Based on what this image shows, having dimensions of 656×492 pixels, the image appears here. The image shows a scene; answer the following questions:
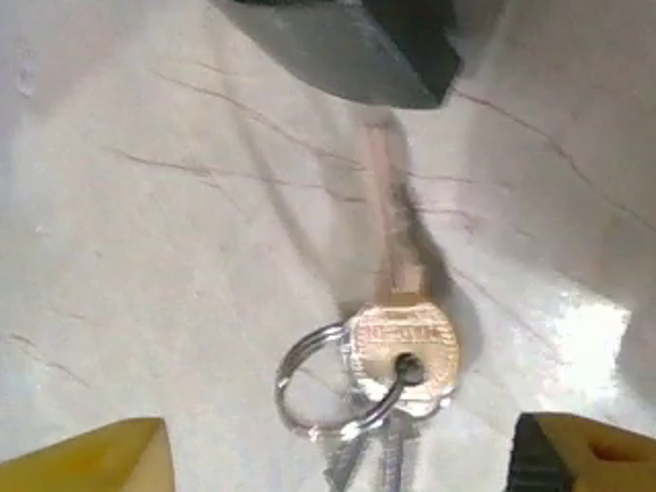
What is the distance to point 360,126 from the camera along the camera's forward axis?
11.7cm

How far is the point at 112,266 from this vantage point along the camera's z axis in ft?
0.56

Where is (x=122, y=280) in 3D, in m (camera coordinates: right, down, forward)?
(-0.043, 0.007, 0.170)

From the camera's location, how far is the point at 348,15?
8.4cm

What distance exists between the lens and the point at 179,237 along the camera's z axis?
0.503ft

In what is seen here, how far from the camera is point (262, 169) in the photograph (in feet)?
0.44

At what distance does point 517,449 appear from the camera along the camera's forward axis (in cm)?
9.8

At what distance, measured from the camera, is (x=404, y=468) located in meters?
0.13

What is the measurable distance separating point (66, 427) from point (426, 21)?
15.2 centimetres

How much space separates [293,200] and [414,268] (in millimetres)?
24

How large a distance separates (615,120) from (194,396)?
10.4 cm

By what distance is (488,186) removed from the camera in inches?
4.20

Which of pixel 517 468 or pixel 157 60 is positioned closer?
pixel 517 468

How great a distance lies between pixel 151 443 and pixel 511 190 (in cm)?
5.4

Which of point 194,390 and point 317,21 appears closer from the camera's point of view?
point 317,21

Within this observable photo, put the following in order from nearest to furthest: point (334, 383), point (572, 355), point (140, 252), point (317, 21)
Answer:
point (317, 21) → point (572, 355) → point (334, 383) → point (140, 252)

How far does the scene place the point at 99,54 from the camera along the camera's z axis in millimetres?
152

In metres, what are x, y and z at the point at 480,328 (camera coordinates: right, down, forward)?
(0.021, 0.011, 0.115)

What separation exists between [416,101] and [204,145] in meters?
0.05

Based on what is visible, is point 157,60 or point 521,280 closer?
point 521,280

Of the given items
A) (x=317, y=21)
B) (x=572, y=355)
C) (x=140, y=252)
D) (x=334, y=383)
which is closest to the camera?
(x=317, y=21)

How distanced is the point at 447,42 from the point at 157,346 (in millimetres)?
97

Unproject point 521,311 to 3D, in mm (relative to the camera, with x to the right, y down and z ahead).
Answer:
(26, 9, 110)
